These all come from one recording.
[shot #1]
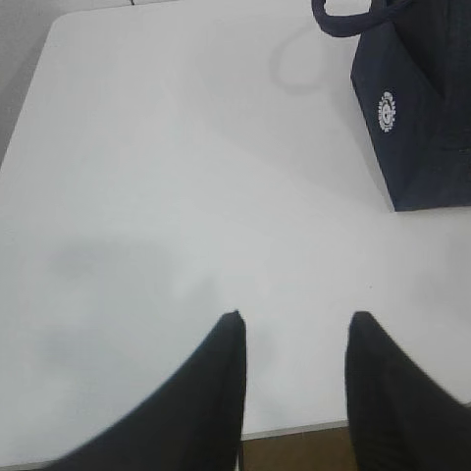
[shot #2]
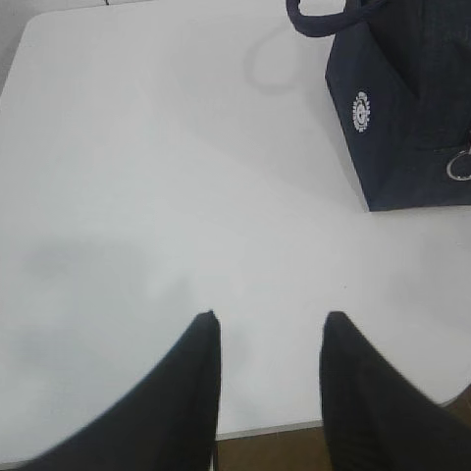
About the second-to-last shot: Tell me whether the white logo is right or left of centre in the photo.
Right
